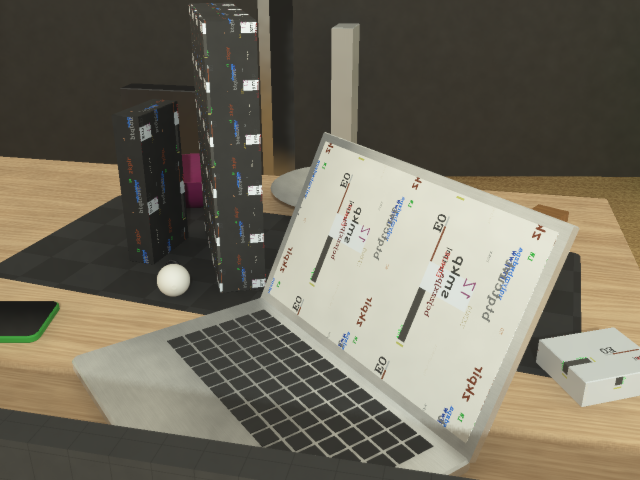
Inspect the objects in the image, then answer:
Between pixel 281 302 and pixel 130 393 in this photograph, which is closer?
pixel 130 393

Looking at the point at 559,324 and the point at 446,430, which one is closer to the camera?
the point at 446,430

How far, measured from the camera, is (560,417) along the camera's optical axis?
0.595 m

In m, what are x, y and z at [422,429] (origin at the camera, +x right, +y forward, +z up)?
(0.083, 0.562, -0.154)

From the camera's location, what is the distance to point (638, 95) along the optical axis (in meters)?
3.434

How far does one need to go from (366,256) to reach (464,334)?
0.138 m

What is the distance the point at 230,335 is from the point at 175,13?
2912 millimetres

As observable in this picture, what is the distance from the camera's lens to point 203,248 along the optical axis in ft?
3.004

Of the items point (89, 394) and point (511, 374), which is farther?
point (89, 394)

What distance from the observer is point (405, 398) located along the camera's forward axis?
0.587m

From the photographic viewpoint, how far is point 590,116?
3478mm

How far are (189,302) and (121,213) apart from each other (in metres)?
0.311

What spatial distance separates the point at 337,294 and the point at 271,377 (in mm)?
106

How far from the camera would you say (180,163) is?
90.0 centimetres

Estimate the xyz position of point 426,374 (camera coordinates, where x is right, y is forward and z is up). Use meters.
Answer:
(0.089, 0.575, -0.112)

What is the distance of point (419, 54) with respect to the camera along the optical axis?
3.359 metres

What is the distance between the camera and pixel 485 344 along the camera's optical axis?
0.538 metres
